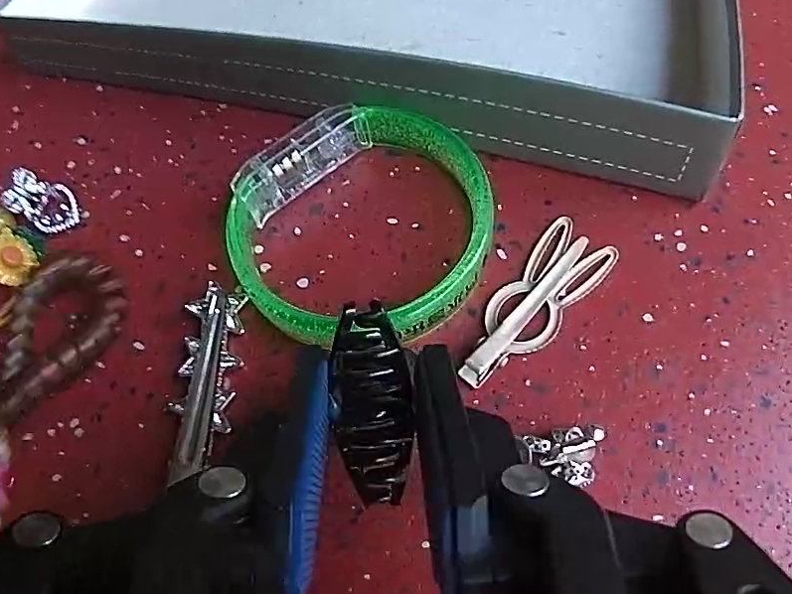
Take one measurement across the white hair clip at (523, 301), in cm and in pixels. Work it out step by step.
Physical size ≈ 1.9 cm
Endpoints: (503, 285), (558, 331)
Apparent size = √((558 - 503)² + (331 - 285)²) = 72 px
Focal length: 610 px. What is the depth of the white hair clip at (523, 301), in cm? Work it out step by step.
Depth = focal length · physical size / apparent size = 610 · 1.9 / 72 = 16.1 cm
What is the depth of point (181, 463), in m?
0.135
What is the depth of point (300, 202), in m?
0.187
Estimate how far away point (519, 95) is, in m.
0.161
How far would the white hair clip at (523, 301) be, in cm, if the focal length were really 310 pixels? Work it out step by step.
Depth = focal length · physical size / apparent size = 310 · 1.9 / 72 = 8.2 cm
